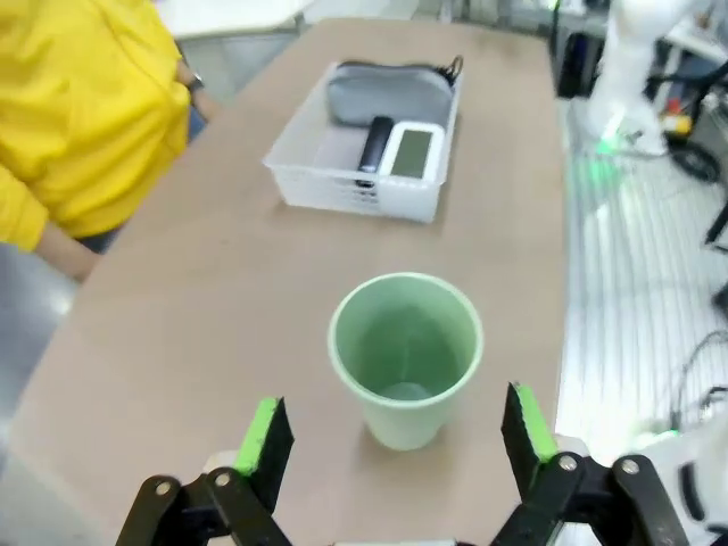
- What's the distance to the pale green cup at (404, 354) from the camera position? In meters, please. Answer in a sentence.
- The range from the camera to the pale green cup at (404, 354) is 0.330 m.
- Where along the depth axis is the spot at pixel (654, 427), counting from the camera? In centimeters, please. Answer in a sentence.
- The spot at pixel (654, 427) is at a depth of 43.5 cm.
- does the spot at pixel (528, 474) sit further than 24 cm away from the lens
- No
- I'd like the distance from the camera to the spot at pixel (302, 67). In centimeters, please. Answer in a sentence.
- The depth of the spot at pixel (302, 67) is 78.6 cm.
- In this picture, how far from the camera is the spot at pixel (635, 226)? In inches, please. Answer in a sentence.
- The camera is separated from the spot at pixel (635, 226) by 25.6 in.
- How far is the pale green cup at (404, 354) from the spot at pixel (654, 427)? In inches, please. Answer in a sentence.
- Measured point to point, the pale green cup at (404, 354) and the spot at pixel (654, 427) are 15.7 in apart.
